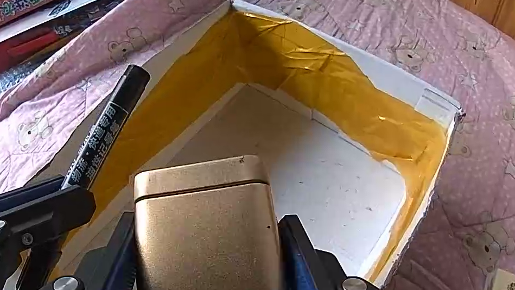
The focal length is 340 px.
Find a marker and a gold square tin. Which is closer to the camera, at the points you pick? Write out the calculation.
Marker: at (107, 131), depth ≈ 15.7 cm
Gold square tin: at (208, 245), depth ≈ 9.7 cm
Depths: 9.7 < 15.7
Closer to the camera: gold square tin
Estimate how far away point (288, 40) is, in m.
0.281
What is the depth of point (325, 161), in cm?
31.6
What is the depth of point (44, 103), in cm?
44.4
